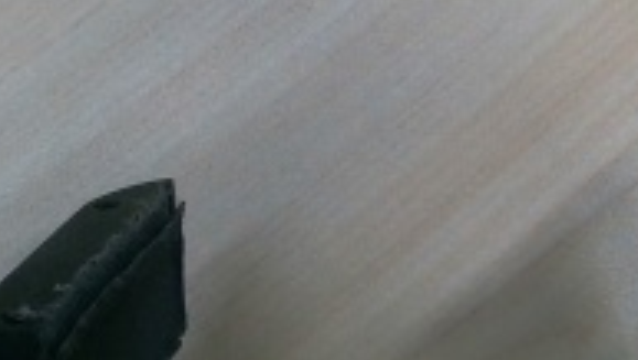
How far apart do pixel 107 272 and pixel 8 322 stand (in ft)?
0.04

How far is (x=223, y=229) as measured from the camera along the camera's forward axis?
0.395 feet

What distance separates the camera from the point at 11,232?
0.398 feet

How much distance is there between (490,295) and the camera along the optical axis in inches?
4.62

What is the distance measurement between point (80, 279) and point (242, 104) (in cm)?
5.7

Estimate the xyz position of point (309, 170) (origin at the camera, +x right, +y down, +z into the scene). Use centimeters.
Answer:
(-0.1, -0.2, 12.2)

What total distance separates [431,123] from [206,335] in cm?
5.1

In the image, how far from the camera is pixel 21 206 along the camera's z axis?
12.2 centimetres

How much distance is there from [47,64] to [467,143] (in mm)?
73

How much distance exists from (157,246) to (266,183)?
0.04 m

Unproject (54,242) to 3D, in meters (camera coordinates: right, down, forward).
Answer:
(-0.028, 0.007, 0.080)

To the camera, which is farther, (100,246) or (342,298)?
(342,298)

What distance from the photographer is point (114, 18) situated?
127 millimetres

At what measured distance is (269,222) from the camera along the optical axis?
0.12 metres

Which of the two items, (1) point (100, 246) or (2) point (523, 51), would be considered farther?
(2) point (523, 51)

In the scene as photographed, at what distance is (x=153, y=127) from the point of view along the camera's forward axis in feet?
0.41

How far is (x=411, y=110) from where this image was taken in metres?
0.12

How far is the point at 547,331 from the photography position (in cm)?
11.6

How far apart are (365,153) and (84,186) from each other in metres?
0.05

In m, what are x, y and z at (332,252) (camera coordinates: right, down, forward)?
(0.002, 0.012, 0.119)

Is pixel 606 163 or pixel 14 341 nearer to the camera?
pixel 14 341
